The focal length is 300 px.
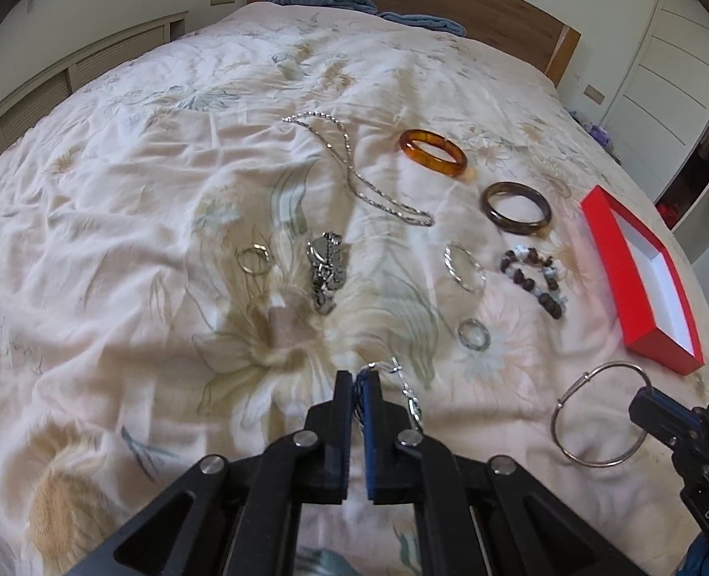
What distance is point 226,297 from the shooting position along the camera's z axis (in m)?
0.14

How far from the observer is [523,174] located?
29.1 cm

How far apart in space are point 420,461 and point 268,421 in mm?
84

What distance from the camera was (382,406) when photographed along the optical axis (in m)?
0.09

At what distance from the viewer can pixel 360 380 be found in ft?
0.36

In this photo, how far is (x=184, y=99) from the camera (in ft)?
0.85

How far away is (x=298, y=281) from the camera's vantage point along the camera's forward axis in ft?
0.56

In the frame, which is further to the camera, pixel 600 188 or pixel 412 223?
pixel 600 188

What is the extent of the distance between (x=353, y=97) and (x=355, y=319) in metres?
0.27

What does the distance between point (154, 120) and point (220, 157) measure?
12.1cm

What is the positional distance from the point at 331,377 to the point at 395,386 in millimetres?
32

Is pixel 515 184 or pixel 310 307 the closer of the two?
pixel 310 307

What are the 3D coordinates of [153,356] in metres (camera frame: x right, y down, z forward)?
(-0.090, 0.030, 0.111)

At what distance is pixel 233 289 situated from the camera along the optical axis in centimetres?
14.9

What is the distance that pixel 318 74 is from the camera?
0.38m

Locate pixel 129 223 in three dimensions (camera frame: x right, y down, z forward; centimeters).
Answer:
(-14.4, -4.3, 15.1)

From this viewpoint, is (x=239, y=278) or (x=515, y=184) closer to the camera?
(x=239, y=278)

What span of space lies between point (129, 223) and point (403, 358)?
0.19 metres

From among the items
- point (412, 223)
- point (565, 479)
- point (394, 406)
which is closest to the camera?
point (394, 406)

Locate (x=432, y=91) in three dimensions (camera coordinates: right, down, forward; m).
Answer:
(0.129, -0.334, 0.420)

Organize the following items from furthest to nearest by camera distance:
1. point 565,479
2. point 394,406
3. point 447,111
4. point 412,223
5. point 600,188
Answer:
point 447,111 > point 600,188 > point 412,223 > point 565,479 > point 394,406

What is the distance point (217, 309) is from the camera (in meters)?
0.14

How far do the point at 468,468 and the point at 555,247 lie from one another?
0.811 feet
